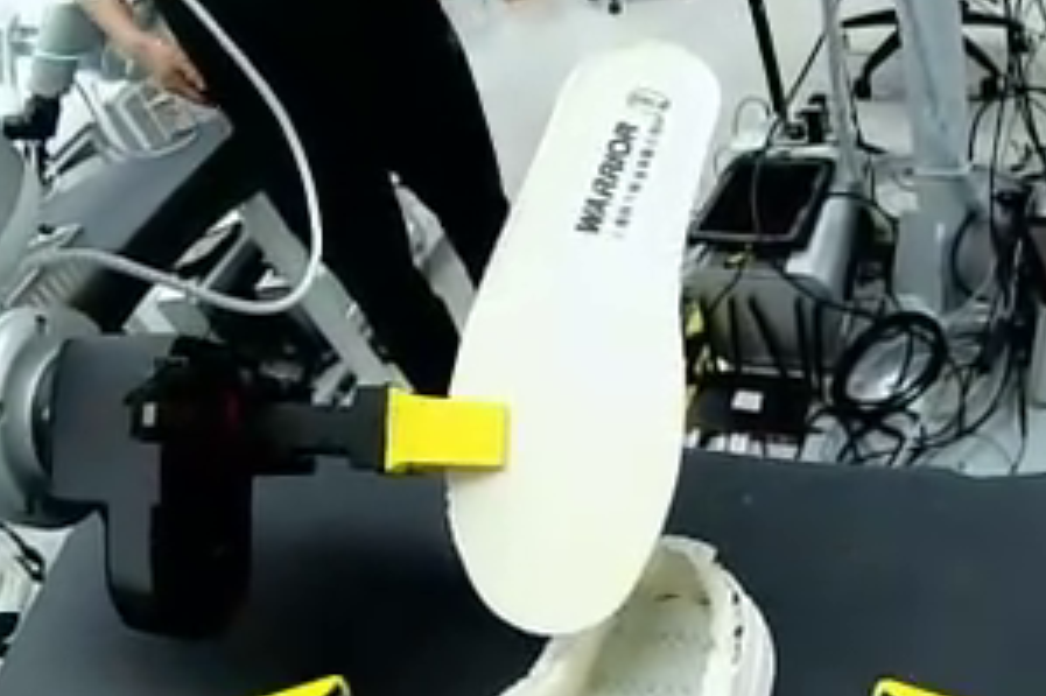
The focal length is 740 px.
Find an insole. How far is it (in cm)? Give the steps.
Location: (575, 344)
Edges: (470, 324), (678, 347)
Size in pixels = sqrt((678 - 470)**2 + (347 - 324)**2) = 209 px
Physical size ~ 7.2 cm
Distance from the camera = focal length * physical size / size in pixels = 740 * 7.2 / 209 = 25.5 cm
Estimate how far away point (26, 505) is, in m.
0.23
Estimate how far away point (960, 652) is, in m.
0.27
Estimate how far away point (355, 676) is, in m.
0.36
